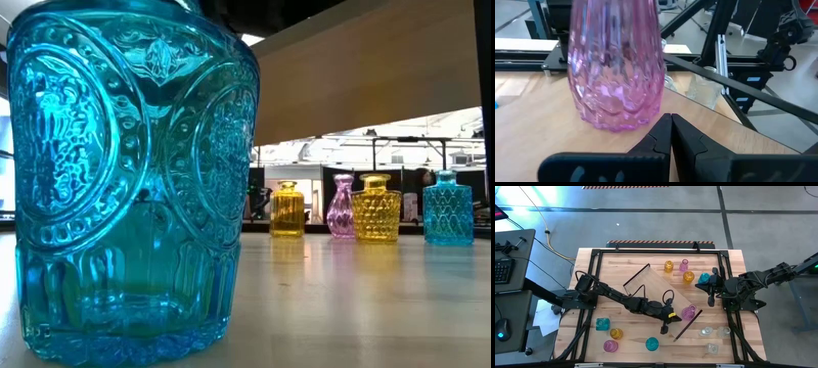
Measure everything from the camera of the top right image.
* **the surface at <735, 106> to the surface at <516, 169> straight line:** 39cm
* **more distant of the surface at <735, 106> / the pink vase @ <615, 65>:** the surface at <735, 106>
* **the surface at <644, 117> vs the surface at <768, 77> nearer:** the surface at <644, 117>
